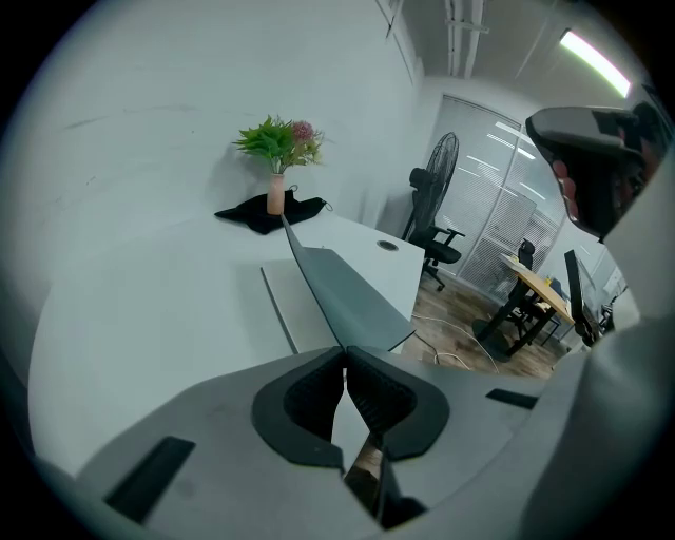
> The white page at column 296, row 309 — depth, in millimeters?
193
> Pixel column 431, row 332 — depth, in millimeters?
1131
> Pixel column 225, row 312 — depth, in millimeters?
167
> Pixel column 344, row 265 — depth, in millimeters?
264
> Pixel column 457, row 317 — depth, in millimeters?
1326
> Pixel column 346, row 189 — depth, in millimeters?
1002
